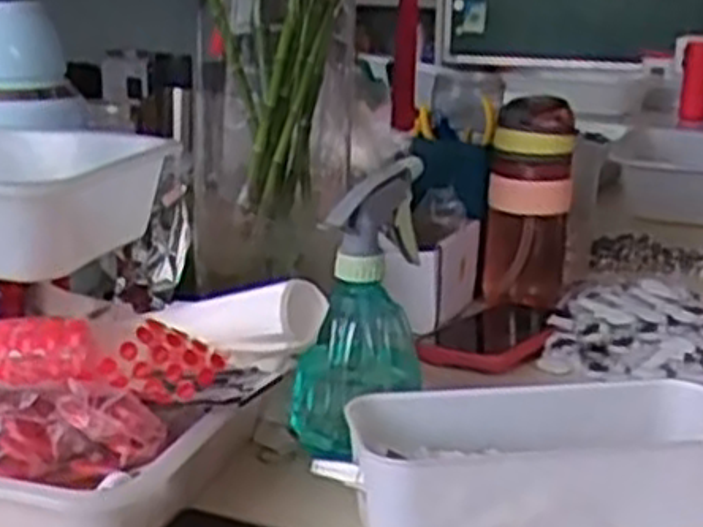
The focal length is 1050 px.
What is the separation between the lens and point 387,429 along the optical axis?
0.600 meters

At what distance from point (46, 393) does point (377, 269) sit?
0.718 feet

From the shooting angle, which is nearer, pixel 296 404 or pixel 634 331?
pixel 296 404

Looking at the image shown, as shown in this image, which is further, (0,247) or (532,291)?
(532,291)

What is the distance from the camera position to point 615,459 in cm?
54.3

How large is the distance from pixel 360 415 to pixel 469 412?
0.222 feet

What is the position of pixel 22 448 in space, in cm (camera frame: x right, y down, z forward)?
(-16.9, 9.5, 53.3)

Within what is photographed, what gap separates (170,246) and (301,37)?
207 millimetres

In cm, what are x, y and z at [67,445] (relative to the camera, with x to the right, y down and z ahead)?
(-14.8, 9.5, 54.0)

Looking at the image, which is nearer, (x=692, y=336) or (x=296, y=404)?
(x=296, y=404)

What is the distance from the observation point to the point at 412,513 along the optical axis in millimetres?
536

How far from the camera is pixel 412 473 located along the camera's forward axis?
1.719 ft

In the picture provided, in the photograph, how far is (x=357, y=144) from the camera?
1015mm

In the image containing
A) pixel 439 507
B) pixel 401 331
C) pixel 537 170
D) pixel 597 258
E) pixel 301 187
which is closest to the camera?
pixel 439 507

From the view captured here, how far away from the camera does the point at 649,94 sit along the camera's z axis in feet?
8.252

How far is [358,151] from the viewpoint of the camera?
39.83 inches

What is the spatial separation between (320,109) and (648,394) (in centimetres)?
38.4

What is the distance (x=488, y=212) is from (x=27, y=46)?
1.403 feet

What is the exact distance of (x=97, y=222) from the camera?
0.639m

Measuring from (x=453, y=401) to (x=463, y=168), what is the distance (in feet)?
1.298

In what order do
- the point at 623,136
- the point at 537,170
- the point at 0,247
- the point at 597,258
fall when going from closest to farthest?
the point at 0,247, the point at 537,170, the point at 597,258, the point at 623,136

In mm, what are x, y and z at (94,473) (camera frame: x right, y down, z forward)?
(-135, 111, 545)

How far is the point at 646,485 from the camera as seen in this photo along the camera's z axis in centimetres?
55.1
